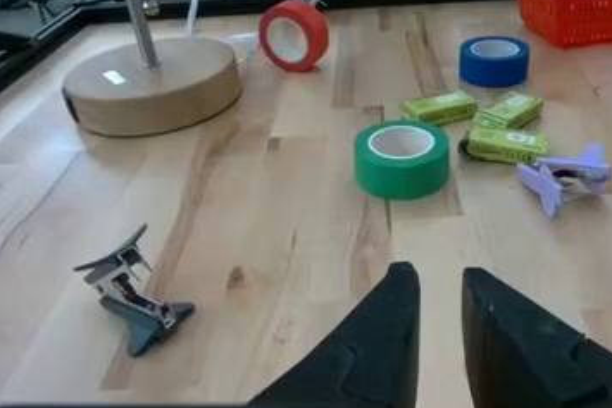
Q1. Looking at this image, which object is farther from the gripper's fingertips: the blue roll seen at column 492, row 62 or the purple claw-shaped remover?
A1. blue roll

Q2. one word, left or right: which side of the purple claw-shaped remover is the green roll seen at column 402, row 157 on in the picture?
A2. left

Q3. Toward the green roll seen at column 402, row 157, does the blue roll seen at column 492, row 62 need to move up or down in the image?
A3. down

